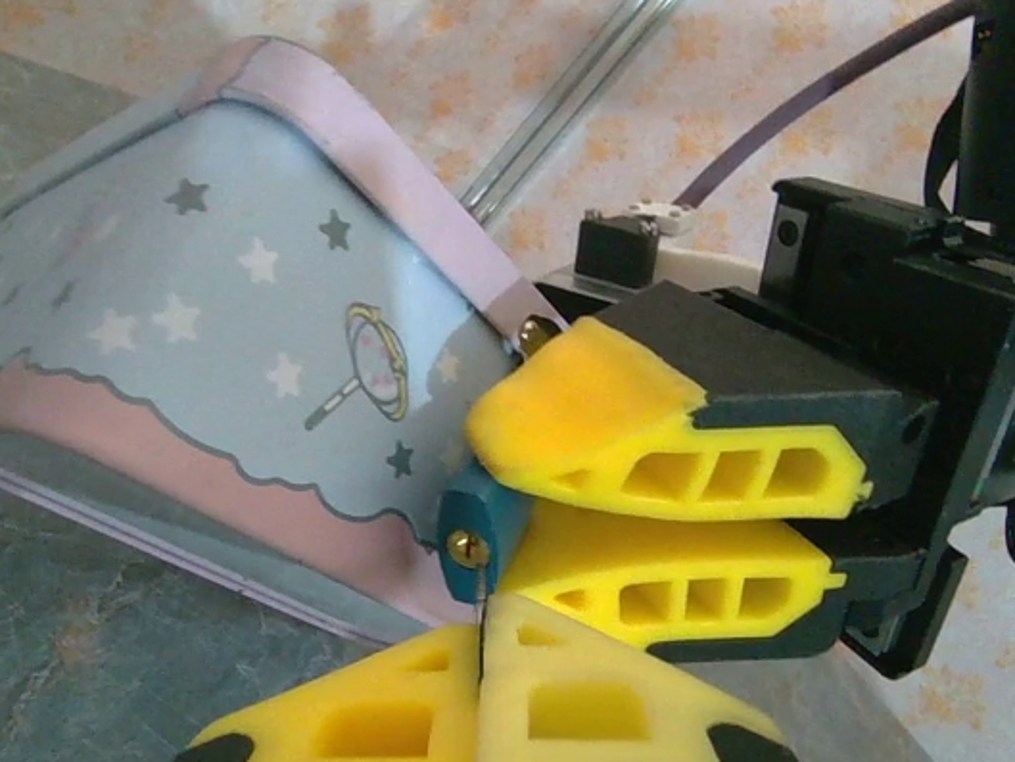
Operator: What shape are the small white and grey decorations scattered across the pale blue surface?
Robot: They are shaped like five-pointed stars.
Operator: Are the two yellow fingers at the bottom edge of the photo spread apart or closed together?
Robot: Closed together
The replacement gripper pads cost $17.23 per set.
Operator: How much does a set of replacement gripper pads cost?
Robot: $17.23 per set
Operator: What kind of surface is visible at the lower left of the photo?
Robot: A mottled grey tabletop
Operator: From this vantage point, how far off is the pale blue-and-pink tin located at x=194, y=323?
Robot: 4 inches
